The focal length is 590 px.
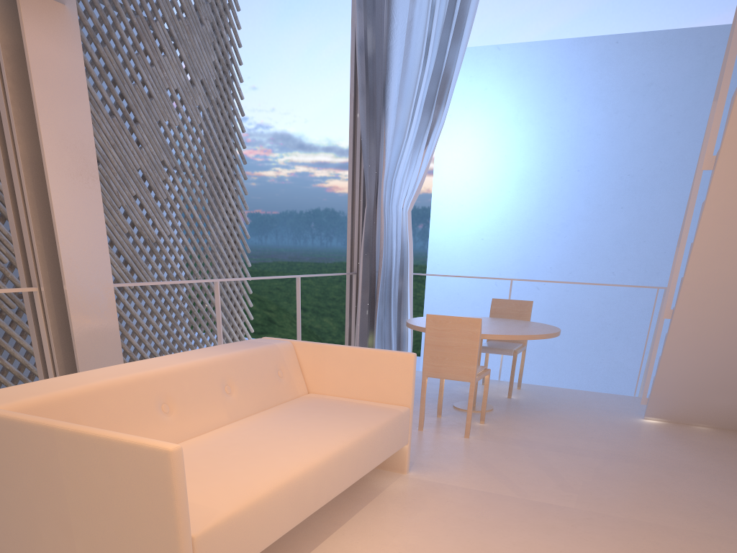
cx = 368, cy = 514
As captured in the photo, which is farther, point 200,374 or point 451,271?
point 451,271

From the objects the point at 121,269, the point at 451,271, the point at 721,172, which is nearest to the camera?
the point at 721,172

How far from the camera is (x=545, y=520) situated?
1487 mm

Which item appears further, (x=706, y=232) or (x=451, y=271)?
(x=451, y=271)

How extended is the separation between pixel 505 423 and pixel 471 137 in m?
7.54

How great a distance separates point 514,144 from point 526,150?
6.9 inches

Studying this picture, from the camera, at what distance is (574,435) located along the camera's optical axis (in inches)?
86.2

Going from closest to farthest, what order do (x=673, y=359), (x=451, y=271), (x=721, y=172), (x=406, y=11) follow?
(x=721, y=172)
(x=673, y=359)
(x=406, y=11)
(x=451, y=271)

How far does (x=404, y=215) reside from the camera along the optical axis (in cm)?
285

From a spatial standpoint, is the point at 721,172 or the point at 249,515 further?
the point at 721,172

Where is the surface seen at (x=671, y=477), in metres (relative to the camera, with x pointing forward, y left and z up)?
(1.81, -0.93, 0.12)

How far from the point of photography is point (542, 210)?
8050mm

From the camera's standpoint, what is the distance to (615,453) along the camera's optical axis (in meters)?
2.01

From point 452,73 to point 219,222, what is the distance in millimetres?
2696

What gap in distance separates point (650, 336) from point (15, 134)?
831 centimetres

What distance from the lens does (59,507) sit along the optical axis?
95cm

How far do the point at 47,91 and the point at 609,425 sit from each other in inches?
80.6

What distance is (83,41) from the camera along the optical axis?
3230mm

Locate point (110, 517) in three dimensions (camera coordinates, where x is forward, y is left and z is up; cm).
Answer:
(91, 40, 0)

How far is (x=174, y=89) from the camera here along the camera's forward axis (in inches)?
156

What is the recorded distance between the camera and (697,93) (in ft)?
22.8

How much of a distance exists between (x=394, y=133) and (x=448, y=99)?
0.27 metres

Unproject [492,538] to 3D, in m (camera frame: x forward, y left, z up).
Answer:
(1.38, -0.29, -0.06)
